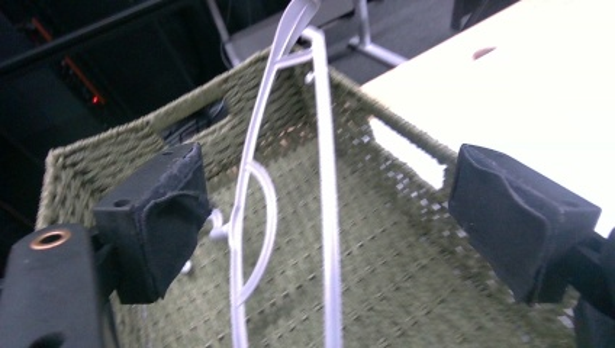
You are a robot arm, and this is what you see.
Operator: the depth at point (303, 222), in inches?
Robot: 12.2
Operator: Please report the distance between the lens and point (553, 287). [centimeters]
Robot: 7.0
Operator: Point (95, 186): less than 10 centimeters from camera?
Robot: No.
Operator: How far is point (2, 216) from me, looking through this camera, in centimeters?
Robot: 91.5
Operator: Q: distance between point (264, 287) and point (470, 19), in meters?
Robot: 1.492
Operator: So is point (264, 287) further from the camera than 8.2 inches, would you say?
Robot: Yes.
